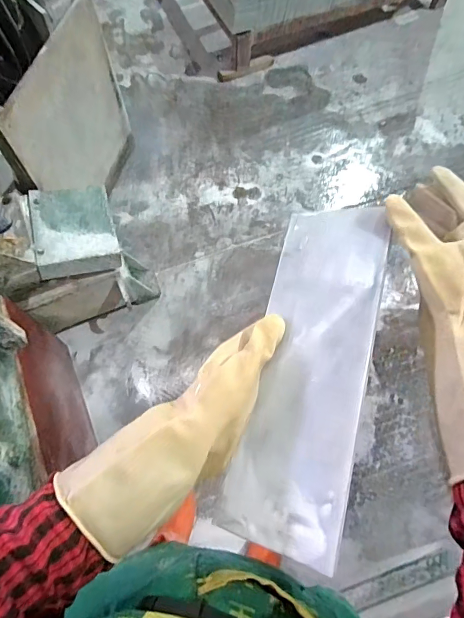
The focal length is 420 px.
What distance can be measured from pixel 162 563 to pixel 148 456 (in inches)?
6.22

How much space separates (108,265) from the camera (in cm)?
112.0

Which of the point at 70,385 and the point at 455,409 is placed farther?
the point at 70,385

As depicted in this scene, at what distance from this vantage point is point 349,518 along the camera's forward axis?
3.765ft

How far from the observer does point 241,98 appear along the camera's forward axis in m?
1.683

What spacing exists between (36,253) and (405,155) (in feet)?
4.389

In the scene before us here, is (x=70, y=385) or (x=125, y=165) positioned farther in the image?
(x=125, y=165)

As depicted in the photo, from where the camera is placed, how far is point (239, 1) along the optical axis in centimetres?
146.4

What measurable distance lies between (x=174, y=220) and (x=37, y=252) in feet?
1.902

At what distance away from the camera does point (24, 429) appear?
783 mm

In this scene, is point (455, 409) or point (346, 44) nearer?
point (455, 409)

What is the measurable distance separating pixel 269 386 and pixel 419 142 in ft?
5.102

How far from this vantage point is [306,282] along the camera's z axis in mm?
394

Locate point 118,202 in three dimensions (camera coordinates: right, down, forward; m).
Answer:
(-0.420, -0.395, 1.502)

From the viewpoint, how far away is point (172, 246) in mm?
1456

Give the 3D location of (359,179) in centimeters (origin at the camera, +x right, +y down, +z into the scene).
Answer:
(47.2, -48.6, 158.9)

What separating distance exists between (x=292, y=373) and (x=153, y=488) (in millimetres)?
147

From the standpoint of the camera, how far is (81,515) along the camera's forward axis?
29.6 cm

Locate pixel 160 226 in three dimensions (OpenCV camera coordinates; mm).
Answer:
(-263, -298, 1484)

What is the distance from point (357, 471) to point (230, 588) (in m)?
0.924

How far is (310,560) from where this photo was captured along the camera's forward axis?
298 mm

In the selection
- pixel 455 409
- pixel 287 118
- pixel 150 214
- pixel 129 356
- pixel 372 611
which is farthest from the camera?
pixel 287 118

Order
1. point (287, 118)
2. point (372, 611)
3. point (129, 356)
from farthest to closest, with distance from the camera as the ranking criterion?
1. point (287, 118)
2. point (129, 356)
3. point (372, 611)
